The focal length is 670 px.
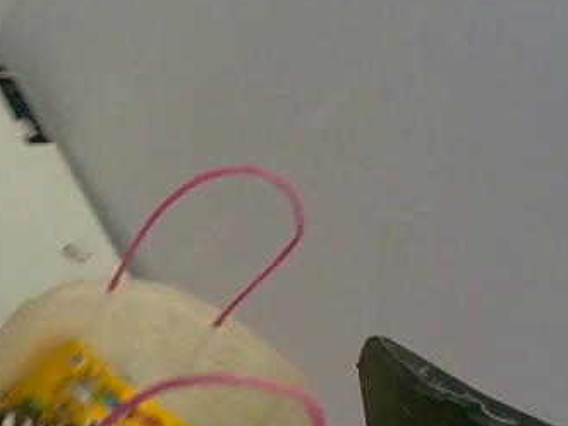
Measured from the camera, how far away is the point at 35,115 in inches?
31.16

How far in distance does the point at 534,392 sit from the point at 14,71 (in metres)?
0.682

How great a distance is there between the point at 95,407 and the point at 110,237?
0.387 meters

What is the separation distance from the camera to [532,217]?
0.487 meters

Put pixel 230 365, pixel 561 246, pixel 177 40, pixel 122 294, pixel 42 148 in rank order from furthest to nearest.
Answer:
pixel 42 148 > pixel 177 40 > pixel 561 246 > pixel 230 365 > pixel 122 294

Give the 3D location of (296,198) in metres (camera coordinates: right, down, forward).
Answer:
(0.009, -0.011, 0.591)

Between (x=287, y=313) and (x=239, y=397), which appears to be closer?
(x=239, y=397)

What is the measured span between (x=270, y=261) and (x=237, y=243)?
0.042 metres

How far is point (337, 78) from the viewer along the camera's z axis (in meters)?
0.565

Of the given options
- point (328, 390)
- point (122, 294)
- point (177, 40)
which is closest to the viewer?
point (122, 294)

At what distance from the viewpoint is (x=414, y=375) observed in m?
0.119

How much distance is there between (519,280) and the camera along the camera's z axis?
1.622ft

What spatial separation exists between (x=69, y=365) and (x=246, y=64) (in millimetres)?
344

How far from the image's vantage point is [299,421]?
15.31 inches

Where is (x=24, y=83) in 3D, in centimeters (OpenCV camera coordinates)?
(-32.0, -16.0, 81.2)

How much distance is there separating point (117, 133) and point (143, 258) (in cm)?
13.9

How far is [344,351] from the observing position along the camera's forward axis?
58.2cm

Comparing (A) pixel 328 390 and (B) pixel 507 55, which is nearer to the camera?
(B) pixel 507 55

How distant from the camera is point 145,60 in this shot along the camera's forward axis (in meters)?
0.691

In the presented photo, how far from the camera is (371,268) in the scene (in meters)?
0.561

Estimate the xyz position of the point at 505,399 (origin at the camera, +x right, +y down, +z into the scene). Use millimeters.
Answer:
(161, 137, 505)

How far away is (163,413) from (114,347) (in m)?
0.058

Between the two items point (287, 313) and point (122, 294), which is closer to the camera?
point (122, 294)
